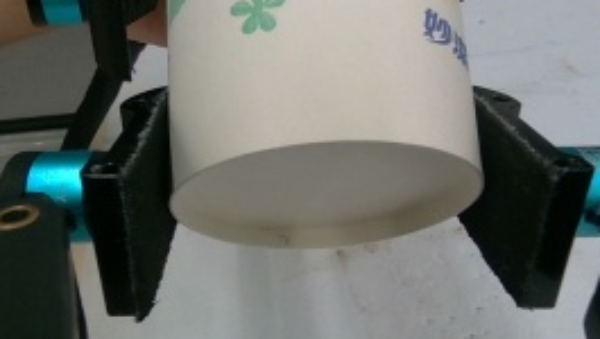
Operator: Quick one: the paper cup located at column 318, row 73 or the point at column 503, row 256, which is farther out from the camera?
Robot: the point at column 503, row 256
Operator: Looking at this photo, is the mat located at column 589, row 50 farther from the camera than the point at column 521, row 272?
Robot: yes
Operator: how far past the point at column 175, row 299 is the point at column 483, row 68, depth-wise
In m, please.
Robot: about 0.167 m
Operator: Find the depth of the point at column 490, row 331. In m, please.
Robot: about 0.235 m
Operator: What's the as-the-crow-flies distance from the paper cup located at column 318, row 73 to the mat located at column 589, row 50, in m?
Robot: about 0.454 m
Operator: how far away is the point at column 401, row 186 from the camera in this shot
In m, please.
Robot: about 0.085 m
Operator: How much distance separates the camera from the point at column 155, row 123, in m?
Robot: about 0.084 m
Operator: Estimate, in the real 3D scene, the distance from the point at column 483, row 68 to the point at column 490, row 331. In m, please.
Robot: about 0.253 m
